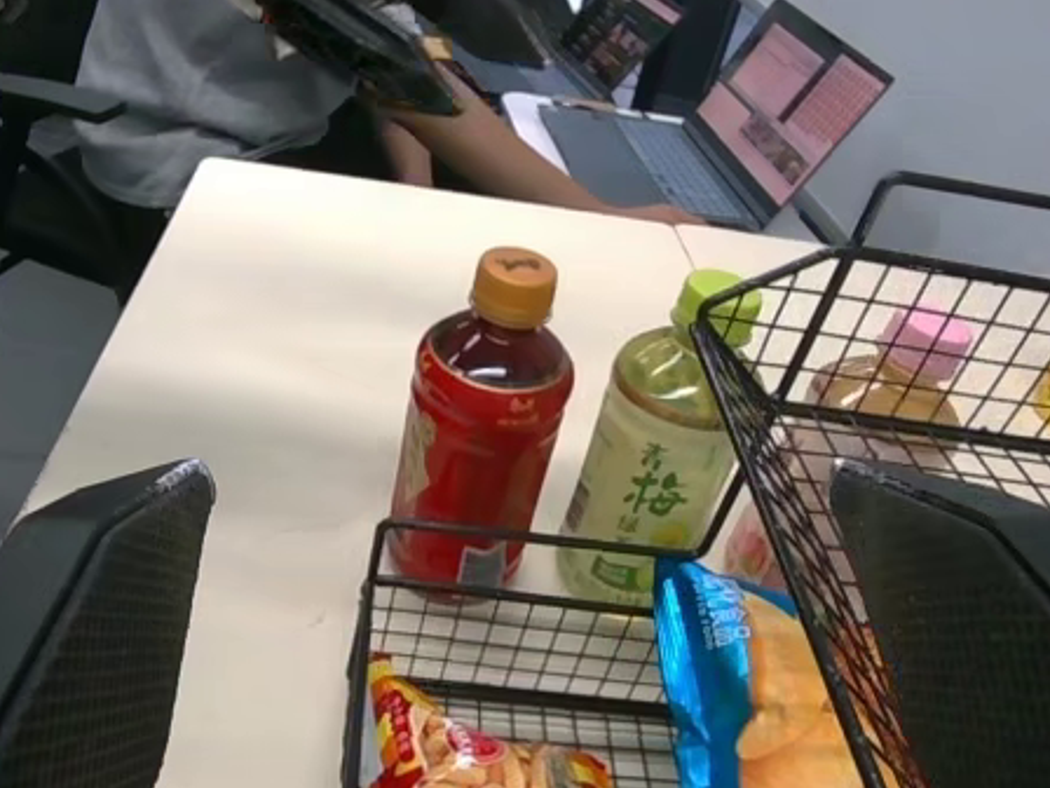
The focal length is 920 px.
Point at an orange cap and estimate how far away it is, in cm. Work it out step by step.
Position in the image: (516, 280)
Endpoints: (477, 279), (552, 296)
Size in the image = √((552 - 477)² + (296 - 279)²) = 77 px
Physical size ≈ 2.7 cm
Depth = focal length · physical size / size in the image = 920 · 2.7 / 77 = 32.3 cm
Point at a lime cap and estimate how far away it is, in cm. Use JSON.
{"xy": [737, 317], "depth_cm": 26.4}
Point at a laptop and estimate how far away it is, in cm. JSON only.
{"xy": [793, 92], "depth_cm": 114.7}
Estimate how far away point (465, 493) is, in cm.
35.0
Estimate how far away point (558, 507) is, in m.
0.449
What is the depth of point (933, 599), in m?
0.083
